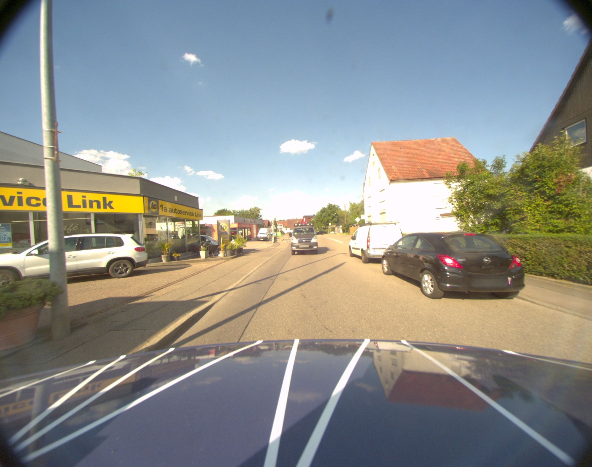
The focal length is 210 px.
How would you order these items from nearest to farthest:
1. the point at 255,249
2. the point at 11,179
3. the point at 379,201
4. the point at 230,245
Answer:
the point at 11,179 < the point at 230,245 < the point at 255,249 < the point at 379,201

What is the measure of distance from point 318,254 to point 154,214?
9884 millimetres

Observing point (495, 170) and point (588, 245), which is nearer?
point (588, 245)

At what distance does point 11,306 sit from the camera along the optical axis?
8.04 ft

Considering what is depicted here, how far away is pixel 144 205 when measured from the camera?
32.1ft

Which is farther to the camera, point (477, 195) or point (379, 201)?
point (379, 201)

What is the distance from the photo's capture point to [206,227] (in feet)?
122

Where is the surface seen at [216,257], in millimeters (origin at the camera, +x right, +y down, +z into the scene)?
(-5288, 1437, 13696)

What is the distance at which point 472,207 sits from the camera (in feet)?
26.4

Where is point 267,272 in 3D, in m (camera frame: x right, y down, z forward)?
(-1.25, 1.54, 8.83)

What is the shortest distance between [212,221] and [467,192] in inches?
1413

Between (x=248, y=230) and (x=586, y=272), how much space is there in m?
37.2

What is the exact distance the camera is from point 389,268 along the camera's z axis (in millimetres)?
6588

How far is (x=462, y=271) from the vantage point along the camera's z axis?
155 inches

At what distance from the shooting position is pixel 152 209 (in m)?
10.3

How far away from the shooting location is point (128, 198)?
933 centimetres

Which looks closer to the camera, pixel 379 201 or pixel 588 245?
pixel 588 245

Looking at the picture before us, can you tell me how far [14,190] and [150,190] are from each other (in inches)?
164

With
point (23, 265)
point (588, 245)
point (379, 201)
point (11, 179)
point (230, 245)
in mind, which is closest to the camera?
point (588, 245)

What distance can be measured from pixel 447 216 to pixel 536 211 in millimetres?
14684

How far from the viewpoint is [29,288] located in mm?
6878

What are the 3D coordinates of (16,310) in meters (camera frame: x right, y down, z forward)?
(-3.28, 0.87, 2.43)

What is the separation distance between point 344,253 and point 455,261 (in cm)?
1037
